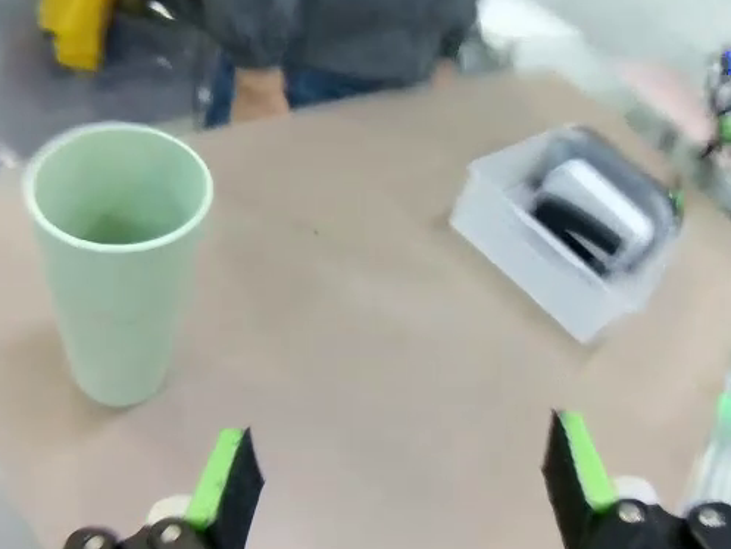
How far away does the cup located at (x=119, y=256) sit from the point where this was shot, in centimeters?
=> That's 19.4 cm.
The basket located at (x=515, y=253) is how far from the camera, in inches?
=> About 20.0 in from the camera.
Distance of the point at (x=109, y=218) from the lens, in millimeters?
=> Looks like 274 mm.
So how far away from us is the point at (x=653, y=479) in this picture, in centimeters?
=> The depth is 41.0 cm.
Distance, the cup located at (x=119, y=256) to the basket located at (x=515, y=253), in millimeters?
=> 398 mm or so.
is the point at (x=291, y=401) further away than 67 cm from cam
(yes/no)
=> No.
